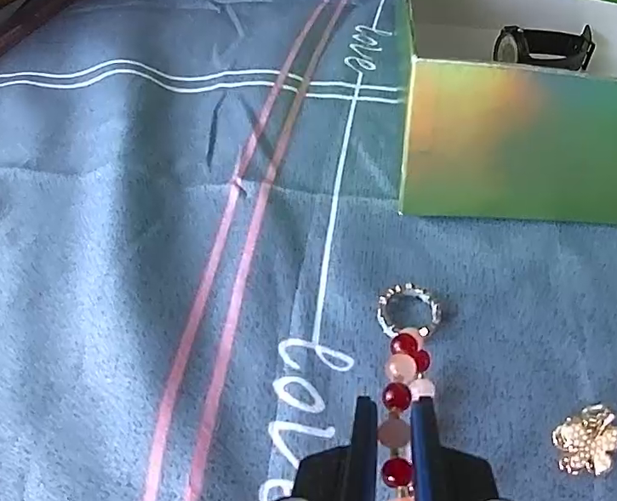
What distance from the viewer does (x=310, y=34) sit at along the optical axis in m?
0.342

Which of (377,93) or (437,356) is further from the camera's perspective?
(377,93)

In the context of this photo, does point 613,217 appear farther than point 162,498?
Yes

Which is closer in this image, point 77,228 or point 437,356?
point 437,356

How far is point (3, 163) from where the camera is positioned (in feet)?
0.899

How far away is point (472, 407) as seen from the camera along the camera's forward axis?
15.7cm

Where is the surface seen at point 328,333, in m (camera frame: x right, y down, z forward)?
(0.007, 0.029, 0.181)

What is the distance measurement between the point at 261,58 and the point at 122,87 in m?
0.091

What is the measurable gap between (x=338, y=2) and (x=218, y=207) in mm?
238

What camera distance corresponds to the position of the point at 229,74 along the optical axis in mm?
311

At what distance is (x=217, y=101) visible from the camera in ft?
0.951

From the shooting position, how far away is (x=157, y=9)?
40.0cm

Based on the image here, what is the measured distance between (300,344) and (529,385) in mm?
80

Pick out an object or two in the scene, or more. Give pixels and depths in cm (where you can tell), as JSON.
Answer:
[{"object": "small sparkly ring", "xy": [409, 307]}, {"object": "black watch", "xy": [544, 46], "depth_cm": 28.4}]

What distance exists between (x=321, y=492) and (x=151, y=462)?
86mm

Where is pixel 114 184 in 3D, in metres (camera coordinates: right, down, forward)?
(-0.094, -0.032, 0.238)

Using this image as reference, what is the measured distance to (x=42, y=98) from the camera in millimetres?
321

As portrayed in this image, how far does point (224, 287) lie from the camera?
7.81 inches
